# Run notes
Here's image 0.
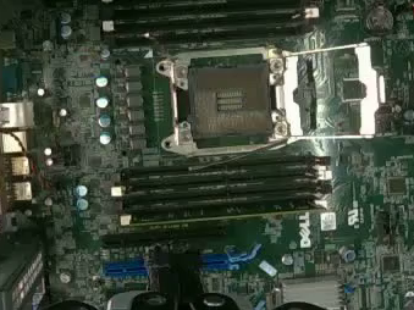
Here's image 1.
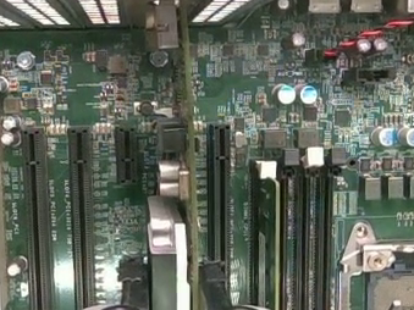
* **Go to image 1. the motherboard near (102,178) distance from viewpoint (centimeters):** 21.4
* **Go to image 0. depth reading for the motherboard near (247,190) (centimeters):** 36.2
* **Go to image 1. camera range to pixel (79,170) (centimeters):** 21.0
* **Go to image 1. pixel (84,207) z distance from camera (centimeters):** 21.4
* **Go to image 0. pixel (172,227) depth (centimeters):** 35.7
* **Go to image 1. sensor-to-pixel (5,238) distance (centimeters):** 20.8
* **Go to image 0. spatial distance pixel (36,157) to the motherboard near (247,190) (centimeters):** 15.6
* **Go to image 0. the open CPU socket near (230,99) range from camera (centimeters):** 35.4
